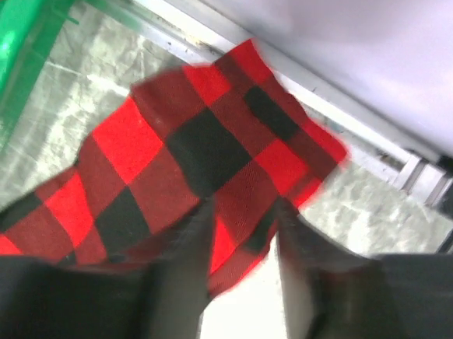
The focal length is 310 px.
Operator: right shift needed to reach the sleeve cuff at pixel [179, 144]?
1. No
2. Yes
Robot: 1. No
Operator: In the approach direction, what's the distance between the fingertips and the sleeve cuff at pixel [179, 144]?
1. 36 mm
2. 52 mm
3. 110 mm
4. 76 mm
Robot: 1. 36 mm
